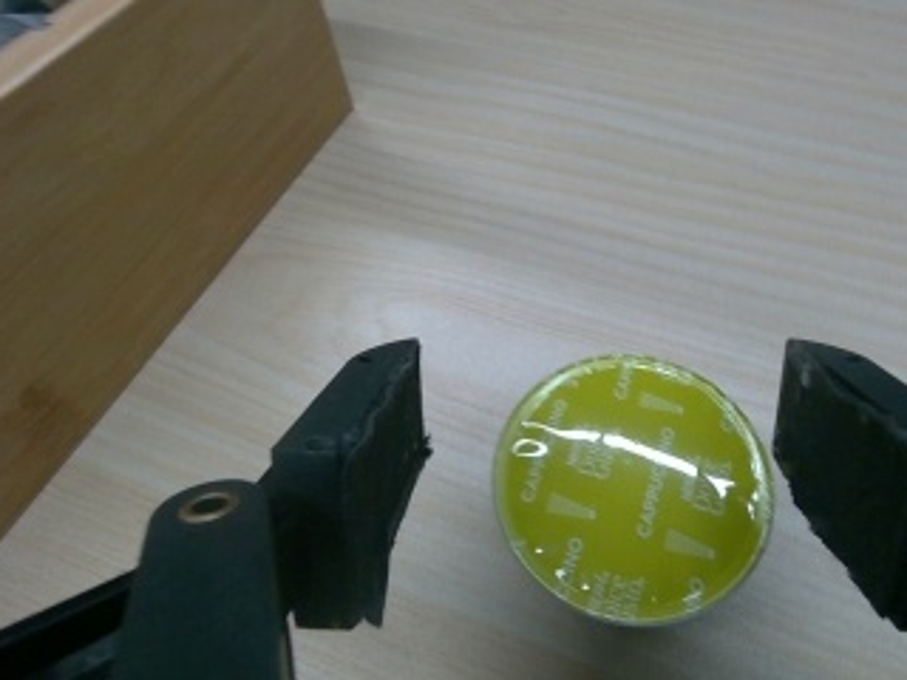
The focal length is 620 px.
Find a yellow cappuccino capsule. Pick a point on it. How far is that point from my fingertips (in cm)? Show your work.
Where the fingertips would meet: pixel (595, 375), depth: about 11.2 cm
Yellow cappuccino capsule: pixel (633, 477), depth: about 11.5 cm
Forward = object depth - fingertip depth = 11.5 - 11.2 = 0.3 cm
Right of the fingertips: about 0.7 cm
Down from the fingertips: about 1.9 cm
Total distance = sqrt(forward^2 + right^2 + down^2) = sqrt(0.3^2 + 0.7^2 + 1.9^2) = 2.0 cm
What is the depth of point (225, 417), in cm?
16.4
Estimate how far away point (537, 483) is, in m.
0.115
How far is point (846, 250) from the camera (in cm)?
19.4
